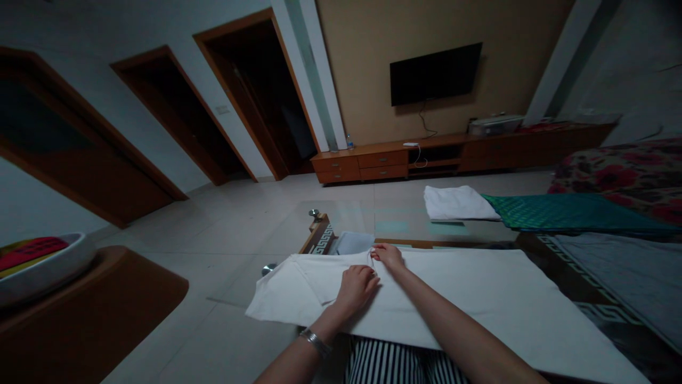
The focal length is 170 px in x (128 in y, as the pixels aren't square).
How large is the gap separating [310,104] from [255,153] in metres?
1.275

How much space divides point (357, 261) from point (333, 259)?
0.073 meters

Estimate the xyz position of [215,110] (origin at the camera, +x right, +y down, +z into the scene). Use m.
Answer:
(-1.601, -1.445, 2.068)

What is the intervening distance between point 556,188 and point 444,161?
2.860 ft

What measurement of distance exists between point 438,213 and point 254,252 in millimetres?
1357

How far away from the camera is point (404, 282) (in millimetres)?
352

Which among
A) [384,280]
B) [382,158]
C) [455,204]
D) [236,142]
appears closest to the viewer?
[384,280]

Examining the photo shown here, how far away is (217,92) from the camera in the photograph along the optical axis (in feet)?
6.121

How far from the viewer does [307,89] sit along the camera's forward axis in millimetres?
1669

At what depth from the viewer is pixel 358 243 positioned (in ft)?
3.223

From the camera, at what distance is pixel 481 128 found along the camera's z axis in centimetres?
154.4

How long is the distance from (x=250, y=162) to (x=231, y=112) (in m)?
0.894

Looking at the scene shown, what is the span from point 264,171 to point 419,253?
276.3 centimetres

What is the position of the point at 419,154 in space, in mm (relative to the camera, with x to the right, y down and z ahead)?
(738, -563, 1624)

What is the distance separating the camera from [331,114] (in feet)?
5.953

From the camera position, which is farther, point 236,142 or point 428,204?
point 236,142

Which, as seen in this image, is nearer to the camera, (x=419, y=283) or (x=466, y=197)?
(x=419, y=283)

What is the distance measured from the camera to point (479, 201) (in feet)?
1.910

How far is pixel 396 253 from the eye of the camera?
0.431 m

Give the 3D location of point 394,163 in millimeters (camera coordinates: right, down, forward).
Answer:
(511, -463, 1684)

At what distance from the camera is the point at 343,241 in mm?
1016

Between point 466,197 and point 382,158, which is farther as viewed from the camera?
point 382,158

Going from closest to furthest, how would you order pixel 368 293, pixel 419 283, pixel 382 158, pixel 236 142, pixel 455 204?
1. pixel 419 283
2. pixel 368 293
3. pixel 455 204
4. pixel 382 158
5. pixel 236 142
